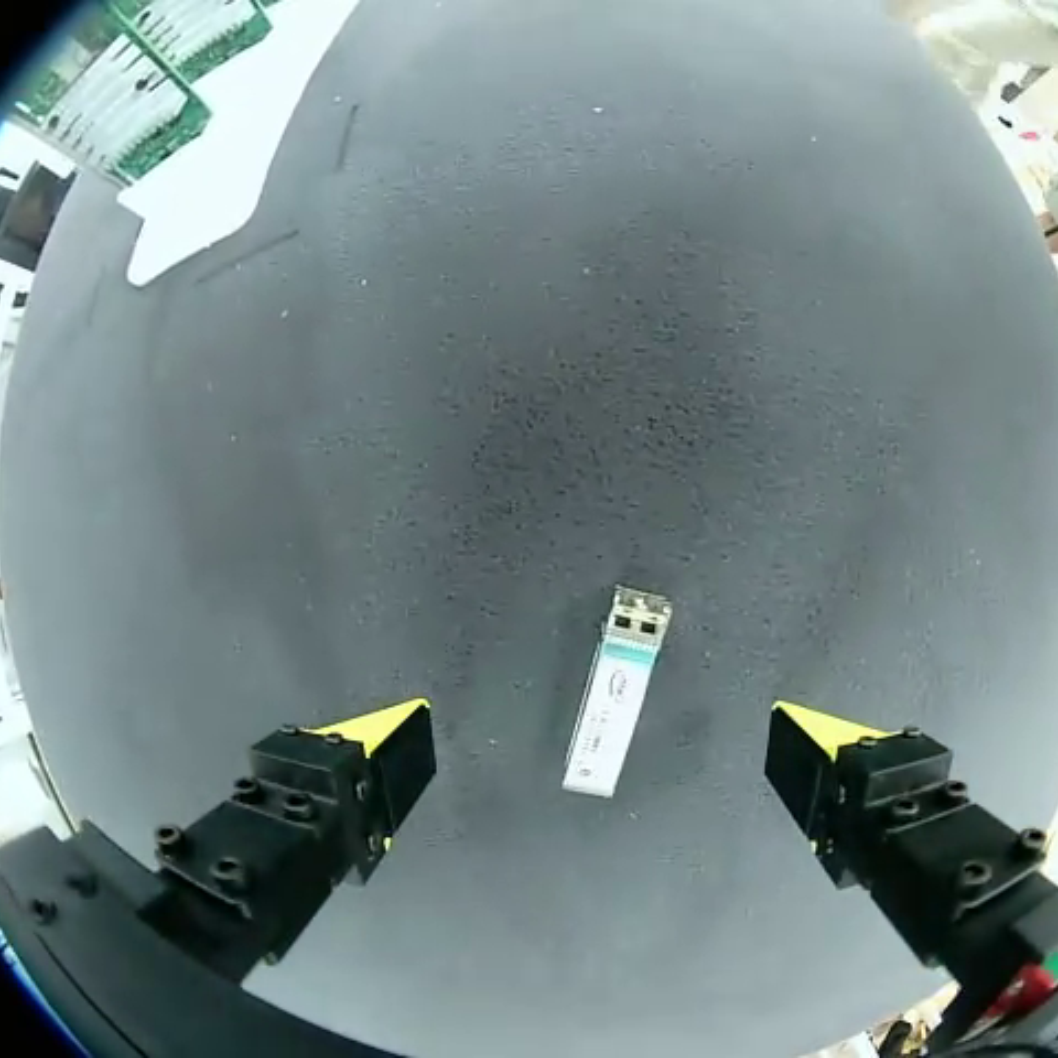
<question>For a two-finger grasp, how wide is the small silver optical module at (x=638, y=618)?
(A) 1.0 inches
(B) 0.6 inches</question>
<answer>B</answer>
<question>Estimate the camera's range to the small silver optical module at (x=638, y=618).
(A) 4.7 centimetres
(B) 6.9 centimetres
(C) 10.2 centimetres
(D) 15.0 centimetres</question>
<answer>C</answer>
